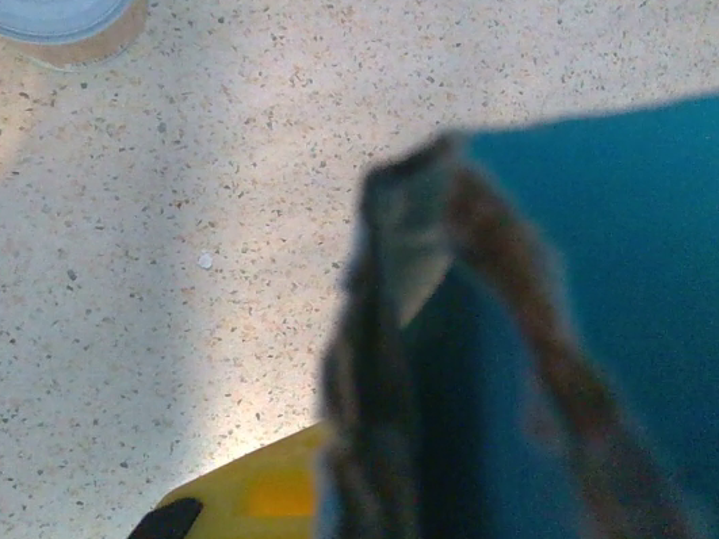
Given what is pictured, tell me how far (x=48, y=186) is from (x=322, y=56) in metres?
0.154

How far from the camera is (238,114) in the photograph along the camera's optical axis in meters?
0.276

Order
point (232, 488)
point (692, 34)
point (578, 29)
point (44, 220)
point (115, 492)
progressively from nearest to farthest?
1. point (232, 488)
2. point (44, 220)
3. point (115, 492)
4. point (578, 29)
5. point (692, 34)

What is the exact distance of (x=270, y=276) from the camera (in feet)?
0.971

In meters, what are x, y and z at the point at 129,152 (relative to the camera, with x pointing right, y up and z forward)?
(-0.115, 0.058, 0.262)

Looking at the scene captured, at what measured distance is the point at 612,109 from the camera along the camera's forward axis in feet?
1.177

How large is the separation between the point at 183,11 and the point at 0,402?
21.3 cm

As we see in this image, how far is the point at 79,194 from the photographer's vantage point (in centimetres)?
25.7

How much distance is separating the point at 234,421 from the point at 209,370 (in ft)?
0.113

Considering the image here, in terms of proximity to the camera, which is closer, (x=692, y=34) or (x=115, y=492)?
(x=115, y=492)

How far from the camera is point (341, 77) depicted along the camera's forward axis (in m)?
0.292

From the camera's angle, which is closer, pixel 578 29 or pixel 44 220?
pixel 44 220

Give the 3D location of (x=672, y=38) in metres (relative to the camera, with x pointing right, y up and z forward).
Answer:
(0.226, 0.167, 0.367)

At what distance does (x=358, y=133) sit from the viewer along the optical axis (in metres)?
0.300

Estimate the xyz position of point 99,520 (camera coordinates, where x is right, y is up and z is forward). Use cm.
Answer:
(-13.9, -13.4, 28.5)

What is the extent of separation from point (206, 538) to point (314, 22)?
0.910 feet

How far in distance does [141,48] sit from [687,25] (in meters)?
0.371

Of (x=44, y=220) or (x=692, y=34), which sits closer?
(x=44, y=220)

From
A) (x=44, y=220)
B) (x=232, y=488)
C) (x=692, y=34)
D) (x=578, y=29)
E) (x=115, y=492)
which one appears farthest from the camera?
(x=692, y=34)

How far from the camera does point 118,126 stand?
0.847 ft

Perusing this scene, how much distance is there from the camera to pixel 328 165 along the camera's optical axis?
297 mm

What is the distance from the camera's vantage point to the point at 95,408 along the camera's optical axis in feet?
0.905

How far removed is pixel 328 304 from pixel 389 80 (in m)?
0.134
